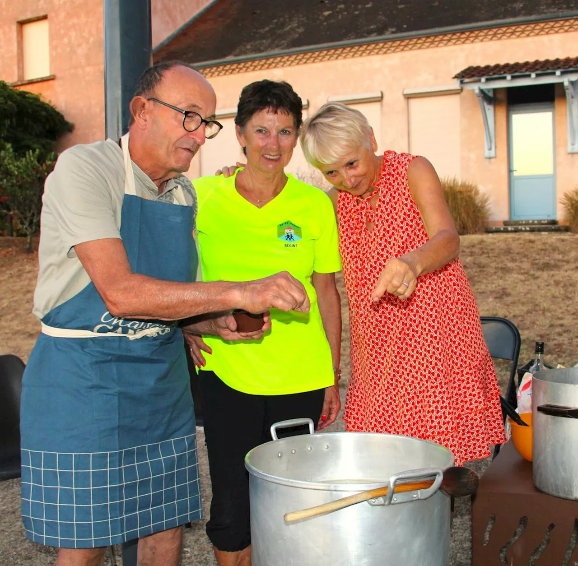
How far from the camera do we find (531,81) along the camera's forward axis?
45.6ft

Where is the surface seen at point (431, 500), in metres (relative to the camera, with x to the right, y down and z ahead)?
(0.31, 0.47, 1.50)

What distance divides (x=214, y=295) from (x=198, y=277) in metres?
0.58

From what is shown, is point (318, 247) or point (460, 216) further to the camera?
point (460, 216)

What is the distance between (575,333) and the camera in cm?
749

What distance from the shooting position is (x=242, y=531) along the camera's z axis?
98.5 inches

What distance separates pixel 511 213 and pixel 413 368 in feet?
43.8

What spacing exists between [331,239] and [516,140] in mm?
13523

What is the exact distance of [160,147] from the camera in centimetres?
210

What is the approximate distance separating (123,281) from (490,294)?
7.69 meters

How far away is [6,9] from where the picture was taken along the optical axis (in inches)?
779

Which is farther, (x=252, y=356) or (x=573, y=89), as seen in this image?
(x=573, y=89)

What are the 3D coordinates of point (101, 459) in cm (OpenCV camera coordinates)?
(-55, 51, 203)

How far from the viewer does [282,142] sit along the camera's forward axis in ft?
8.42

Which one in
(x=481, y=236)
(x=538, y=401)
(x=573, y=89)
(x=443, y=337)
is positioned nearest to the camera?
(x=538, y=401)

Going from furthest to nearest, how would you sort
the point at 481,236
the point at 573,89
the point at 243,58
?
the point at 243,58, the point at 573,89, the point at 481,236

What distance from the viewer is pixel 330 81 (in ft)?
53.6

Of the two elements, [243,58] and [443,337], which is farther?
[243,58]

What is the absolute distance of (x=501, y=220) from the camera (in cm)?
1479

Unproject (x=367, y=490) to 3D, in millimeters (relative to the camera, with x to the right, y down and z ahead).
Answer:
(157, 413, 1385)

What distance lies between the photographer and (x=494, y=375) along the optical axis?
8.67 feet

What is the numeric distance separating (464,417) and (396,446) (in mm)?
788

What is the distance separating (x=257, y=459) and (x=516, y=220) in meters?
14.0
